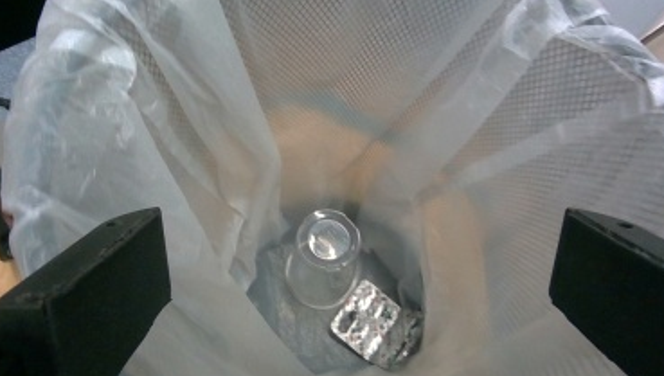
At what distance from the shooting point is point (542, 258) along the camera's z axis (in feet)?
0.692

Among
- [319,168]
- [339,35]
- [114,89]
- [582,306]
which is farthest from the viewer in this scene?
[319,168]

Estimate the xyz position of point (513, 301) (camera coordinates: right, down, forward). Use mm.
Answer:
(107, 67, 230)

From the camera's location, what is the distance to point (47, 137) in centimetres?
11.9

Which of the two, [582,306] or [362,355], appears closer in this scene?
[582,306]

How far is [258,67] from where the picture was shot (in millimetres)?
232

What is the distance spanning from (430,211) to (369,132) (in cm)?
7.9

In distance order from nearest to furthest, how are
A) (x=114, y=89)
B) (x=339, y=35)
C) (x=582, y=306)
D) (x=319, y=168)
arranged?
1. (x=582, y=306)
2. (x=114, y=89)
3. (x=339, y=35)
4. (x=319, y=168)

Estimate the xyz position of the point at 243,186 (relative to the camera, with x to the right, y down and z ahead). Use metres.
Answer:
(-0.061, -0.001, 0.271)

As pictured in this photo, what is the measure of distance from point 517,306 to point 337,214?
7.46 inches

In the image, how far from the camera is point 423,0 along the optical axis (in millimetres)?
208

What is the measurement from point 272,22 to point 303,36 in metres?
0.022

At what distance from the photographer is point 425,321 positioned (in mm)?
334

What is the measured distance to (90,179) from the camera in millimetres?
126

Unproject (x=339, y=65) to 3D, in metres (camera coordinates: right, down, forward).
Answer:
(0.004, -0.077, 0.248)

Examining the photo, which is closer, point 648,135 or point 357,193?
point 648,135

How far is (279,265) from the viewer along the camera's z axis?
1.225 feet

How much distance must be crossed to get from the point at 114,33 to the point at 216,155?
96 mm

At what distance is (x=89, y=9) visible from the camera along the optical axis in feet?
0.474

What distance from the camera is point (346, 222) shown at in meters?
0.376

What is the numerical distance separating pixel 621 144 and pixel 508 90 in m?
0.057

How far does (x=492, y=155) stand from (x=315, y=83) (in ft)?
0.395

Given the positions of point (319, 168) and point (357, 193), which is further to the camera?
point (357, 193)
